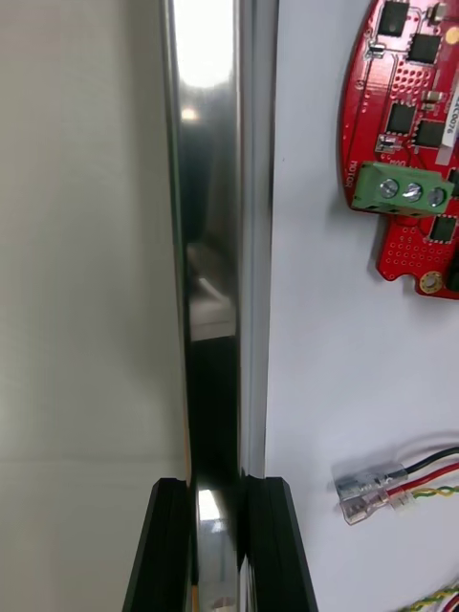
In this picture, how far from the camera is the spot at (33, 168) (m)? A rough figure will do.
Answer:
0.09 m from the camera.
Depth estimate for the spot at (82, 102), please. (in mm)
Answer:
Its depth is about 90 mm.
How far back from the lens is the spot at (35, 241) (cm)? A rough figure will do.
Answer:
Depth: 10 cm.
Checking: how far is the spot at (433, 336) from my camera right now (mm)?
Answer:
I'd say 126 mm.
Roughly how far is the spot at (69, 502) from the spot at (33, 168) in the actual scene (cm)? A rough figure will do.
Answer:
I get 12 cm.
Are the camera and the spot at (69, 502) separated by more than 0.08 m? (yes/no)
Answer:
yes
